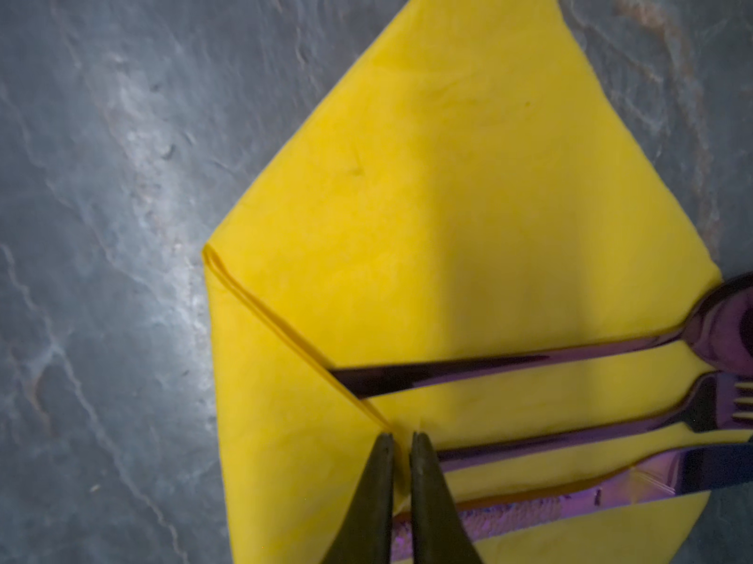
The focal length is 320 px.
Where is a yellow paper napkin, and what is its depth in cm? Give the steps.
Location: (463, 218)
Edge pixels: (213, 347), (644, 157)
Size in pixels = sqrt((644 - 213)**2 + (347 - 157)**2) = 471 px
Real size ~ 14.2 cm
Depth = focal length * real size / size in pixels = 320 * 14.2 / 471 = 9.6 cm
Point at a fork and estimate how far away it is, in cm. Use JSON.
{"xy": [720, 406], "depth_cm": 12.6}
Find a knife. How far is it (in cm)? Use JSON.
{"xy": [676, 473], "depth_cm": 12.4}
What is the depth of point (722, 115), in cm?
11.0
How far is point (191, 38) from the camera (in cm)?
7.6
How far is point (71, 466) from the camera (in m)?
0.084
